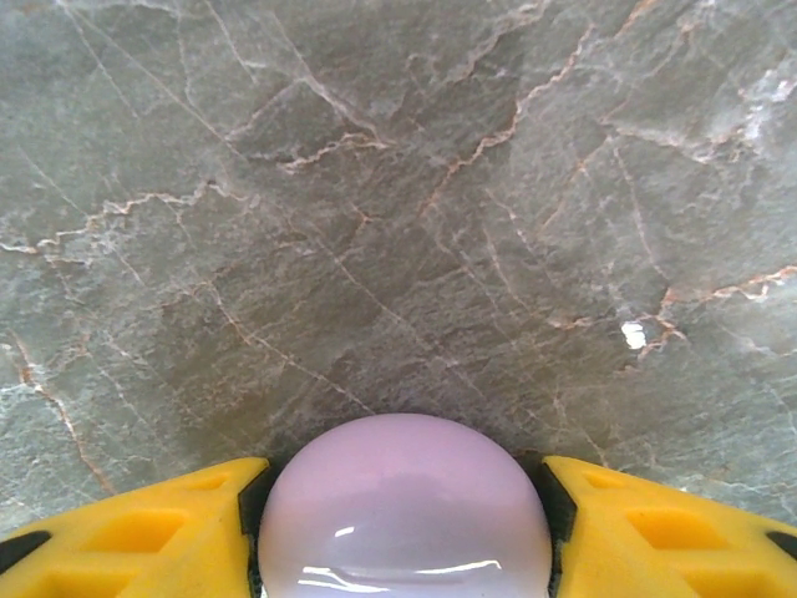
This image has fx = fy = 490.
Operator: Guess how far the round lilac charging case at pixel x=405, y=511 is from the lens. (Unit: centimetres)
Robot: Looks like 7.3 centimetres.
